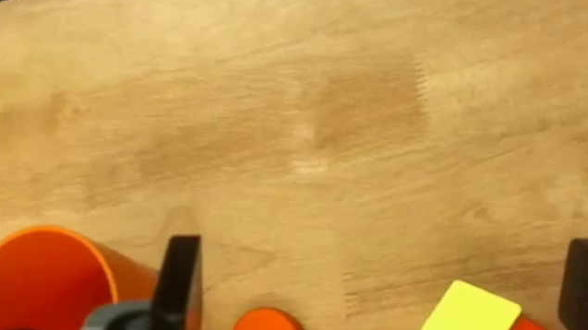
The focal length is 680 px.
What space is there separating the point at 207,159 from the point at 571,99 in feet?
0.598

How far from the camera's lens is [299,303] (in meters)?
0.335

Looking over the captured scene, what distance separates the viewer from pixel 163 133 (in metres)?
0.375

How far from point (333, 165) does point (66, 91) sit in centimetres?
16.9

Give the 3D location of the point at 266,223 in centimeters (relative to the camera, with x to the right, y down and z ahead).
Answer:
(-1.5, 3.0, 34.8)

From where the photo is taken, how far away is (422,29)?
349mm

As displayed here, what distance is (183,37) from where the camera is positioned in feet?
1.261

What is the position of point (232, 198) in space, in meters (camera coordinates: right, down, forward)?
(-0.033, 0.018, 0.356)

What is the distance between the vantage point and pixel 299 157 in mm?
351

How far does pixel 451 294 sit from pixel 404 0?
6.12 inches

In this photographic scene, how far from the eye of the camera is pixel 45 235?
28.9cm

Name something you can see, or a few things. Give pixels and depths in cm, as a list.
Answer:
- yellow block (471, 323): 28.1 cm

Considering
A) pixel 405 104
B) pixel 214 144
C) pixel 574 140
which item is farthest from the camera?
pixel 214 144

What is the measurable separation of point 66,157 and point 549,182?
0.260 meters

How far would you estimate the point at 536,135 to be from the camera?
32.4 centimetres

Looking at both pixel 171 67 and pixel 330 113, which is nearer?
pixel 330 113

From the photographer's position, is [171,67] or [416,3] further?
[171,67]

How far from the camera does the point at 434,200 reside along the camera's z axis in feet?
1.080
